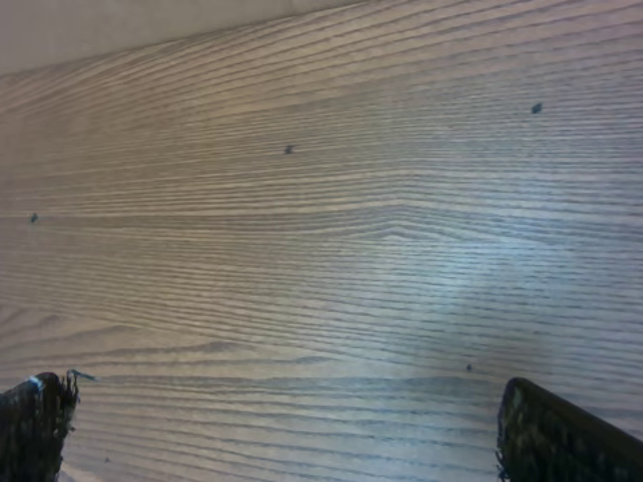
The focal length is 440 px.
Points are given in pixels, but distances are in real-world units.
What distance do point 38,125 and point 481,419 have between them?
48.1 cm

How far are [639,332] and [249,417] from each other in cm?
23.2

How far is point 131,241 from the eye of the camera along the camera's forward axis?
359 millimetres

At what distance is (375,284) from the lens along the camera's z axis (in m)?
0.280

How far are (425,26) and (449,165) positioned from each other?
10.1 centimetres

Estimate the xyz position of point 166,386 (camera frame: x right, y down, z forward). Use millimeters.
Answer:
(-118, 111, 324)

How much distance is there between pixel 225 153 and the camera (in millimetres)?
338

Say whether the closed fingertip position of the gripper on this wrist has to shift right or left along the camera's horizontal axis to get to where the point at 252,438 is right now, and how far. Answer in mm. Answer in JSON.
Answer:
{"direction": "left", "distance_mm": 40}

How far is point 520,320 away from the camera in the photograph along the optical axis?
0.248 meters

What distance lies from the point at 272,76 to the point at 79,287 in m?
0.248

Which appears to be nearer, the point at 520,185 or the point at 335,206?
the point at 520,185

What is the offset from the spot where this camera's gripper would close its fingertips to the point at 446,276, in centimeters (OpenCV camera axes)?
(8.1, -1.3, 17.1)

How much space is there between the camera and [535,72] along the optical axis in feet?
0.875

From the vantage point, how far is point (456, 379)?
0.255 m

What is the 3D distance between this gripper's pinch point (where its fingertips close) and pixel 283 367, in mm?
205

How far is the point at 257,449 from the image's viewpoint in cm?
29.0

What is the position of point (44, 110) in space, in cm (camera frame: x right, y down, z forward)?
(-29.0, -13.7, 43.1)

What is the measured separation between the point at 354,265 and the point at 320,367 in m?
0.070

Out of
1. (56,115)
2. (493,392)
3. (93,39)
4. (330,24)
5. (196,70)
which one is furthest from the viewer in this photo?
(56,115)

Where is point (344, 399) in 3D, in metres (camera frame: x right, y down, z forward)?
(0.014, 0.100, 0.275)

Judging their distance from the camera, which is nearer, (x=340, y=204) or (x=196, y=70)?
(x=340, y=204)

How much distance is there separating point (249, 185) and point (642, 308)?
0.249 m

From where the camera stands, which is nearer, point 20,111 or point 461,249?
point 461,249

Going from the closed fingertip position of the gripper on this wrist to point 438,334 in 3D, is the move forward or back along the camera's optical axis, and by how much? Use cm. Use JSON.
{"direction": "forward", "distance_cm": 16.7}

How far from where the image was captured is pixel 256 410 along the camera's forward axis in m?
0.295

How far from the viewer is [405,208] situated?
281 millimetres

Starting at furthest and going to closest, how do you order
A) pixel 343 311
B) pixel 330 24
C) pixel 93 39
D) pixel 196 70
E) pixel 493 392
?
pixel 93 39, pixel 196 70, pixel 330 24, pixel 343 311, pixel 493 392
